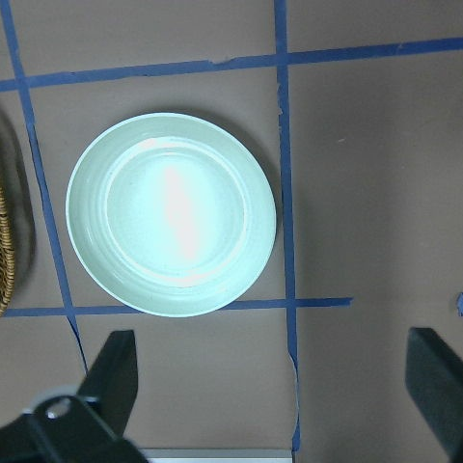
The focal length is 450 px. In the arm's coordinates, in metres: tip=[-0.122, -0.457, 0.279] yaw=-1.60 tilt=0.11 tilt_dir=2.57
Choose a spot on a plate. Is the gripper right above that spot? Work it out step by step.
Plate: pixel (171, 207)
Where the gripper would land: (273, 182)
Error right in the image ≈ -0.097 m
Error up in the image ≈ -0.022 m
Image right, in the arm's axes = (cos(yaw), sin(yaw)) = (cos(-1.60), sin(-1.60)) = (-0.029, -1.000)
Image up, in the arm's axes = (-sin(yaw), cos(yaw)) = (1.000, -0.029)
Move = error right × image right + error up × image up = -0.097 × (-0.029, -1.000) + (-0.022) × (1.000, -0.029) = (-0.019, 0.098) m
Goal = tip + move = (-0.122, -0.457) + (-0.019, 0.098) = (-0.141, -0.359) m
Length of the move = √((-0.019)² + 0.098²) = 0.100 m
Lined up (within 0.02 m)? 0.100 ≥ 0.02, so no
